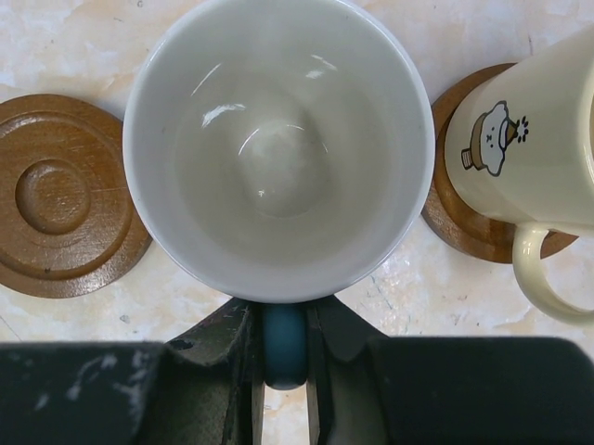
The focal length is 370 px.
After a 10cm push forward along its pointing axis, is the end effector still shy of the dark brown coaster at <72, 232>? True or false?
False

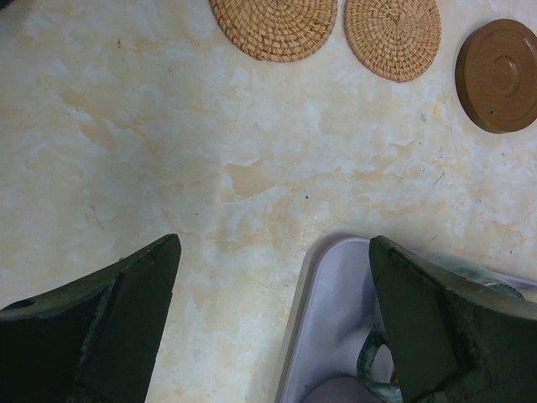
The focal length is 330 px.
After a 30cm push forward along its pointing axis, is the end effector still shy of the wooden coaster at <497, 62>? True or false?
False

